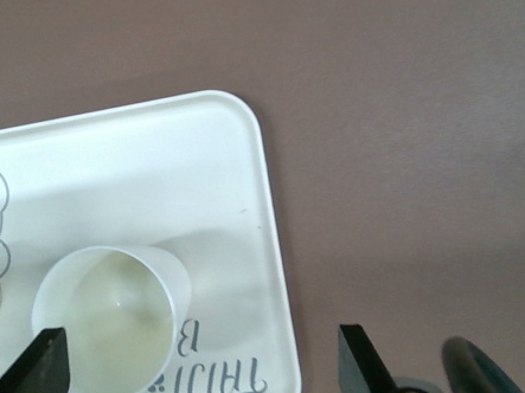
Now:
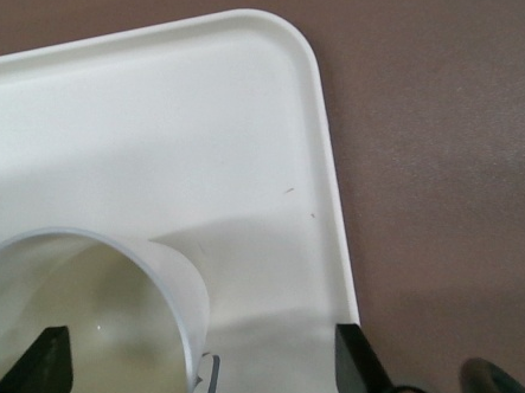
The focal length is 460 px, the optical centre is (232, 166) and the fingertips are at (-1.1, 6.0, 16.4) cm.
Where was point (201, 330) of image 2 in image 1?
[185, 305]
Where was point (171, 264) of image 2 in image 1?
[164, 262]
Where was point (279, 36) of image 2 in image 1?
[234, 107]
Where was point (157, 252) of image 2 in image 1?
[154, 254]
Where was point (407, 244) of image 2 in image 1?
[321, 245]
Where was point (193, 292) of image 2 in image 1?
[180, 280]
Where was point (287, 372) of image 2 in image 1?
[242, 329]
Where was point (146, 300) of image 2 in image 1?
[150, 284]
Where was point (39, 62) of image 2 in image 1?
[70, 124]
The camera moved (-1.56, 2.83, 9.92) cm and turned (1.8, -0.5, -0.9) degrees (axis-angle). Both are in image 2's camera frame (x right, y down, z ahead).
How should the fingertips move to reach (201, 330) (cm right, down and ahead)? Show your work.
In image 1: (185, 305)
Lens distortion: small
Without the rotation = (185, 305) rotated by (-1.8, 0.5, 0.9) degrees = (186, 320)
Disparity in x = 186 − 201 = -15 px
Pixels from centre = 186 − 232 = -46 px
Depth = (focal length × move right − pixels from centre × move ahead) / disparity = (460 × (-1.56) − (-46) × 9.92) / (-15) = (-717.6 − (-456.32)) / (-15) = -261.28 / (-15) = 17.4 cm
Right of the camera = (x − centre x) × depth / focal length = (201 − 232) × 17.4 / 460 = -1.2 cm
Down from the camera = (y − centre y) × depth / focal length = (330 − 166) × 17.4 / 460 = 6.2 cm
Offset = (right, down, depth) − fingertips = (-1.2, 6.2, 17.4) − (-1.1, 6.0, 16.4) = (-0.1, 0.2, 1.0) cm
Between the fingers? maybe
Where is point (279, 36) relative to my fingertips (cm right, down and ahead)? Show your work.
In image 1: (234, 107)
Lens distortion: small
Without the rotation = (234, 107) rotated by (-1.8, 0.5, 0.9) degrees = (239, 122)
Disparity in y = 122 − 36 = 86 px
Pixels from centre = 122 − 166 = -44 px
Depth = (focal length × move down − pixels from centre × move ahead) / disparity = (460 × 2.83 − (-44) × 9.92) / 86 = (1301.8 − (-436.48)) / 86 = 1738.28 / 86 = 20.2 cm
Right of the camera = (x − centre x) × depth / focal length = (279 − 232) × 20.2 / 460 = 2.1 cm
Down from the camera = (y − centre y) × depth / focal length = (36 − 166) × 20.2 / 460 = -5.7 cm
Offset = (right, down, depth) − fingertips = (2.1, -5.7, 20.2) − (-1.1, 6.0, 16.4) = (3.2, -11.7, 3.8) cm
Between the fingers? no
